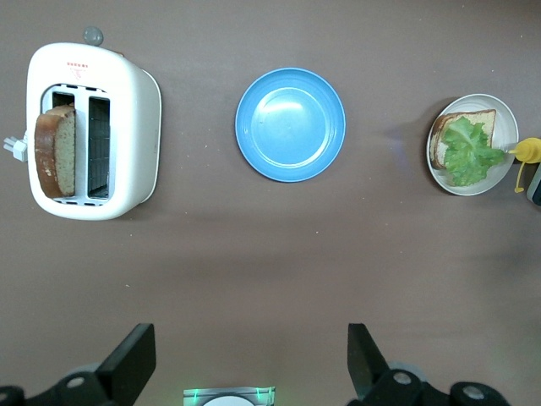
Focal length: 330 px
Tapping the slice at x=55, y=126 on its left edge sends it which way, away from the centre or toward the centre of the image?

toward the centre

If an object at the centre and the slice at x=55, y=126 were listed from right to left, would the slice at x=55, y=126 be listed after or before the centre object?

after

